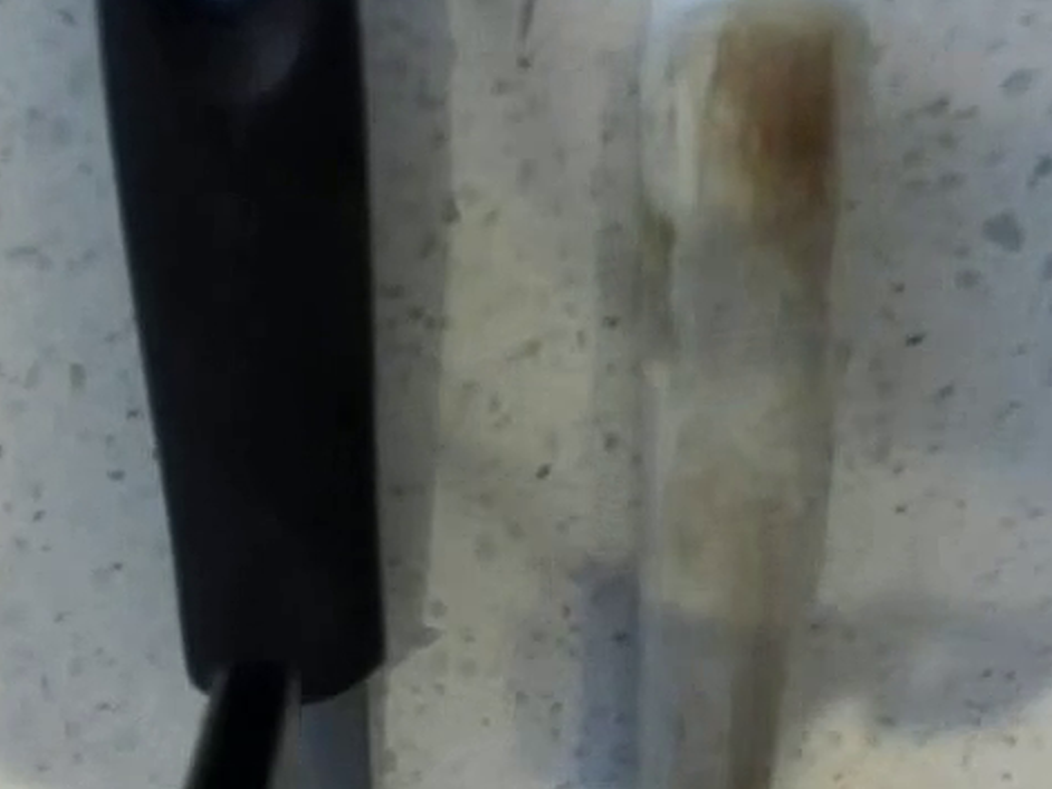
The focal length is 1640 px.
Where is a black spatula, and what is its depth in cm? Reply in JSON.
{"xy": [244, 246], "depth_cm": 17.6}
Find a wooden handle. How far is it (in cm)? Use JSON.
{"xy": [742, 398], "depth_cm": 20.3}
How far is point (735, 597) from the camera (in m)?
0.220
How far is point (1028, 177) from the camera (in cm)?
21.0
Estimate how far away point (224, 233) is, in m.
0.175
